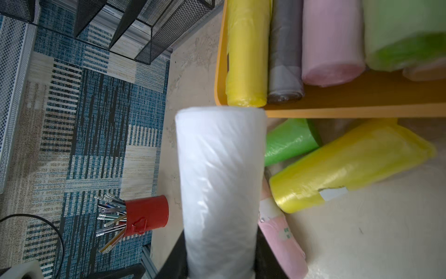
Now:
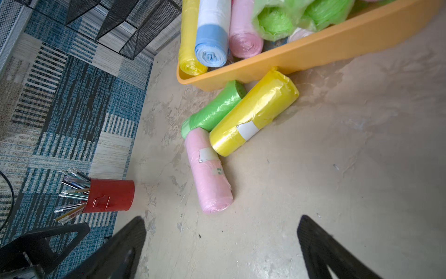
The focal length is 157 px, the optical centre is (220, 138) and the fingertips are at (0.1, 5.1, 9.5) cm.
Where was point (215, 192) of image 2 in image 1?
[289, 269]
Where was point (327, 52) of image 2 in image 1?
out of view
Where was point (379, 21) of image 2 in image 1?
out of view
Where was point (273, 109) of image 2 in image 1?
[382, 173]
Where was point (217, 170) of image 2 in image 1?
[285, 232]
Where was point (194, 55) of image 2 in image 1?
[252, 95]
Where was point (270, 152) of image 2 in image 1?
[364, 219]
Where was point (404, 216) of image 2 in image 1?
out of view
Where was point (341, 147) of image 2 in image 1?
out of view
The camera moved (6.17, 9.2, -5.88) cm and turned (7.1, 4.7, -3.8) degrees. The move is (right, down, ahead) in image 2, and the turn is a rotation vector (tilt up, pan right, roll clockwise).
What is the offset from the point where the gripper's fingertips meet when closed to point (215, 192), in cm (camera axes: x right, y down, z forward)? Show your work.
Match in image 1: (289, 269)
Lens distortion: small
With the camera's turn undone = (289, 269) rotated by (-7.1, -4.7, 3.8) degrees = (271, 305)
Parallax in y = 305 - 192 = 113 px
Pixels from centre = 305 - 138 = 167 px
Depth = (focal length × move down - pixels from centre × move ahead) / parallax = (157 × 9.2 - 167 × (-5.88)) / 113 = (1444.4 - (-981.96)) / 113 = 2426.36 / 113 = 21.5 cm
Right of the camera ≈ -0.7 cm
Down from the camera ≈ 6.9 cm
Offset = (right, down, depth) - fingertips = (-0.7, 6.9, 21.5) - (0.1, 5.1, 9.5) = (-0.8, 1.8, 12.0) cm
Between the fingers? no
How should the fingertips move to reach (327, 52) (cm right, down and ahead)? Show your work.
Match in image 1: out of view, so can't triangulate
Depth ≈ 16.7 cm
Right of the camera ≈ 11.5 cm
Down from the camera ≈ -8.5 cm
Offset = (right, down, depth) - fingertips = (11.5, -8.5, 16.7) - (0.1, 5.1, 9.5) = (11.4, -13.6, 7.2) cm
Between the fingers? no
